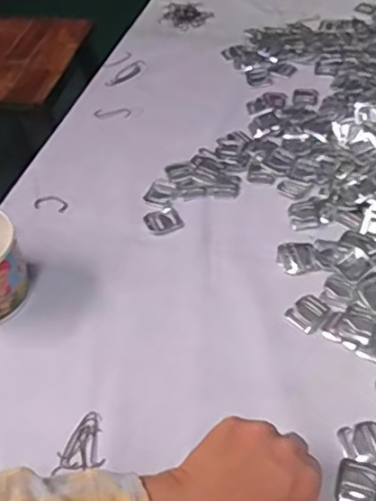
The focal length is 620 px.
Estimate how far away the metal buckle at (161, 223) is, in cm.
63.2
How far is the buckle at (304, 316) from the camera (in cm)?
54.5
